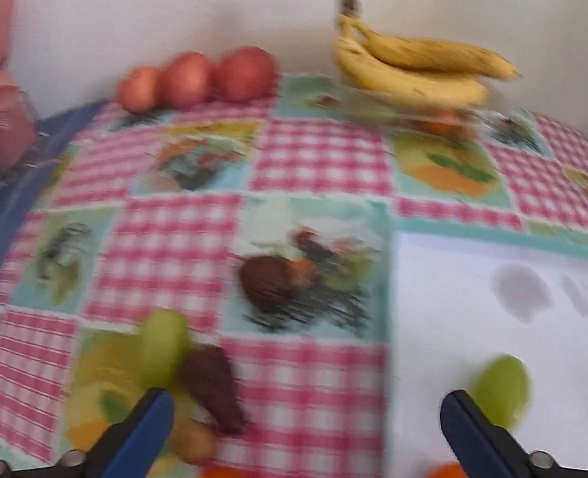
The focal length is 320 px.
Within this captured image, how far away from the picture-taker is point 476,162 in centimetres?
28.1

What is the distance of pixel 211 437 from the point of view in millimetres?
148

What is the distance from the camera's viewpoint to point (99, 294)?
223 mm

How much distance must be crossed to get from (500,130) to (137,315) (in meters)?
0.44

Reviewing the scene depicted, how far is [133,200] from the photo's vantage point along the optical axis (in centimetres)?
27.8

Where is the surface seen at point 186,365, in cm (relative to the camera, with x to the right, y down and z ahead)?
(-6.0, 6.7, 15.9)

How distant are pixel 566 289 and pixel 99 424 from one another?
373mm

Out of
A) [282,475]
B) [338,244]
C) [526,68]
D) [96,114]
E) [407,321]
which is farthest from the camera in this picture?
[96,114]

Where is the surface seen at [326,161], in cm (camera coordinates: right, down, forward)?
(2.8, -7.0, 28.2)

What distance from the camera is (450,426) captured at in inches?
3.30

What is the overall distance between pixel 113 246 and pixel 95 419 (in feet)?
0.47

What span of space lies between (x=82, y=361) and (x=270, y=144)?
0.821 feet

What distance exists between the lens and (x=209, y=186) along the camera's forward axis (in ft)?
0.90

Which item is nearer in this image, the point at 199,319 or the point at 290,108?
the point at 199,319

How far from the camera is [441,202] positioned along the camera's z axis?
0.25m

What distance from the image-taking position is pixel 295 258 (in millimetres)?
229

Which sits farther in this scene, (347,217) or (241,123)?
(241,123)
